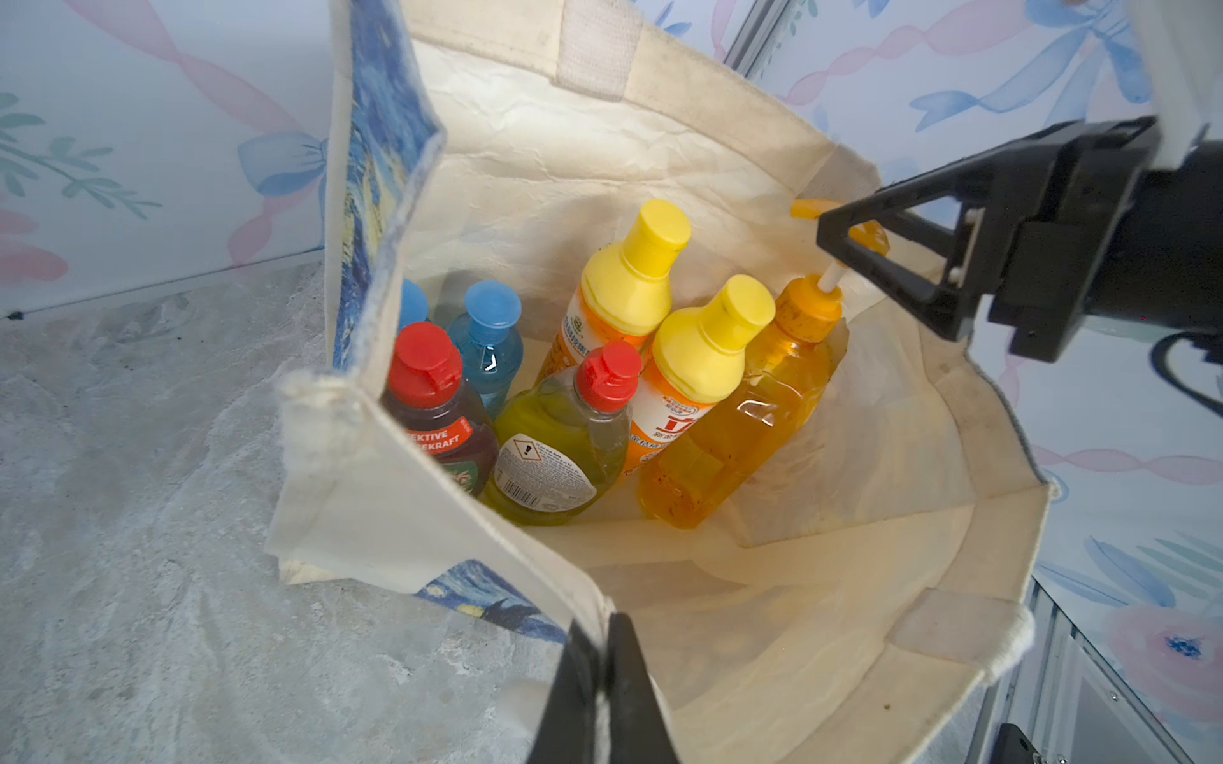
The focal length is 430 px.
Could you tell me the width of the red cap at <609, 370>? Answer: 2.9 cm
